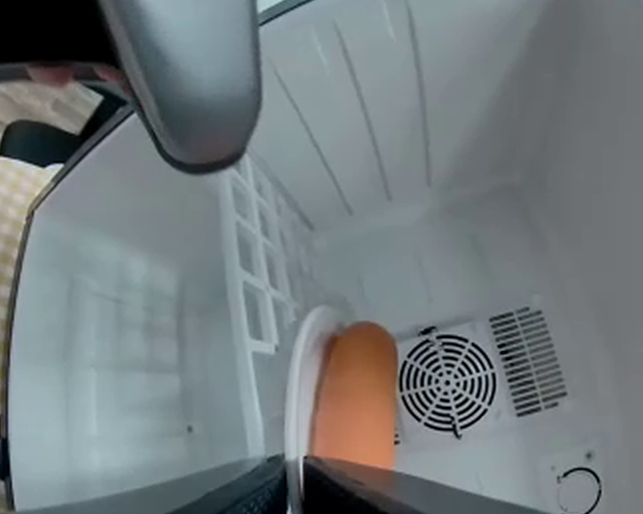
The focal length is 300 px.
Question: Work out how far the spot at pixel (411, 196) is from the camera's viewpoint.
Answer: 0.29 m

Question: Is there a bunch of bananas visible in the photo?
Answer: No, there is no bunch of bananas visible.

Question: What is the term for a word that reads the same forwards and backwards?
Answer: Such a word is called a palindrome.

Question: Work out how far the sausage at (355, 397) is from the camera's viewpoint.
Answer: 0.14 m

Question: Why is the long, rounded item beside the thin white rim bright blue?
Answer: It is orange, not blue.

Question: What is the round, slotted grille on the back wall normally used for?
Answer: Letting air pass through

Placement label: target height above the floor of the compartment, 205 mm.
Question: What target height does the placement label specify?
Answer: The placement label specifies a target height of 205 mm.

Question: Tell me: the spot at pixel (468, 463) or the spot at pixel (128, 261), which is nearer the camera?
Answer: The spot at pixel (468, 463)

